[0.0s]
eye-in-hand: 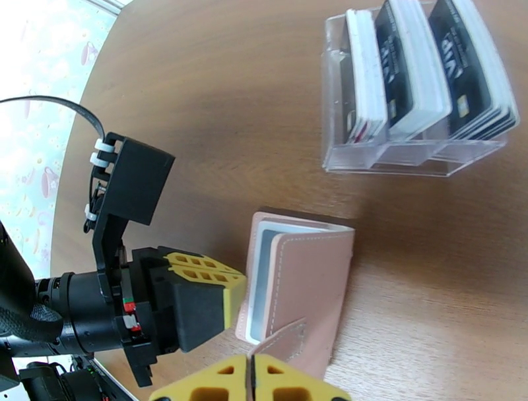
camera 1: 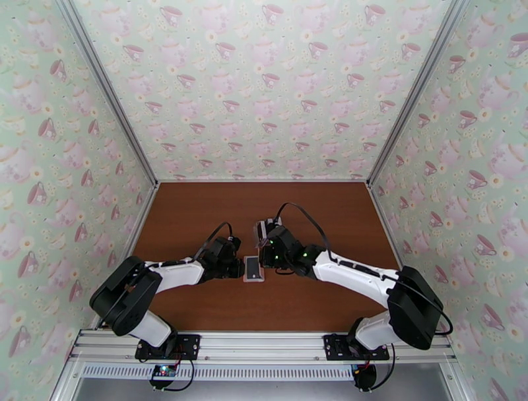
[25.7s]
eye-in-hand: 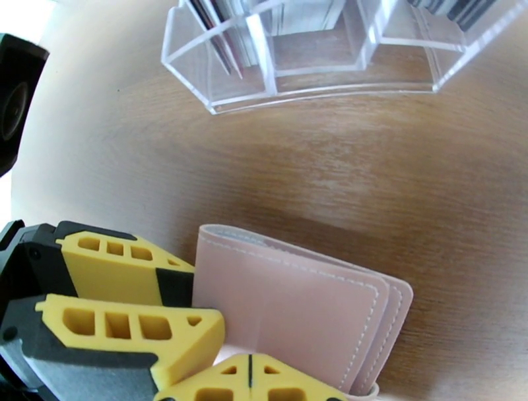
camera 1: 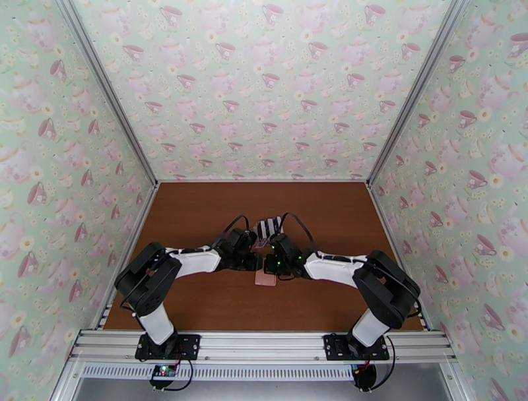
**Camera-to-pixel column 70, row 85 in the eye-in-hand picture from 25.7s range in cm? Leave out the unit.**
18.9

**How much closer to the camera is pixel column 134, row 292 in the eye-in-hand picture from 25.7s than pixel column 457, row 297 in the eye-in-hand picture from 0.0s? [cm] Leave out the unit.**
4.1

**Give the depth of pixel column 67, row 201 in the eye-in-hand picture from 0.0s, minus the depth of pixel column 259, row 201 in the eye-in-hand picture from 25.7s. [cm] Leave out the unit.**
29.9

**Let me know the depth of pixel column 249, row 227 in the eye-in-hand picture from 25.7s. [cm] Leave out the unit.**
11.0

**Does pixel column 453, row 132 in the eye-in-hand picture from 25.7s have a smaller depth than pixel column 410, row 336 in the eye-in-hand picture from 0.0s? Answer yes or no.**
Yes

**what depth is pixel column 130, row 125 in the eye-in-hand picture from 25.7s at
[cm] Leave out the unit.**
14.2

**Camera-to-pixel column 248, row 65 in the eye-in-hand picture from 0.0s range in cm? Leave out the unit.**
23.4

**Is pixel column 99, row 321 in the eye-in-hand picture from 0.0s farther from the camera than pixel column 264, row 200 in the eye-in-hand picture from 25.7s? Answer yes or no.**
Yes

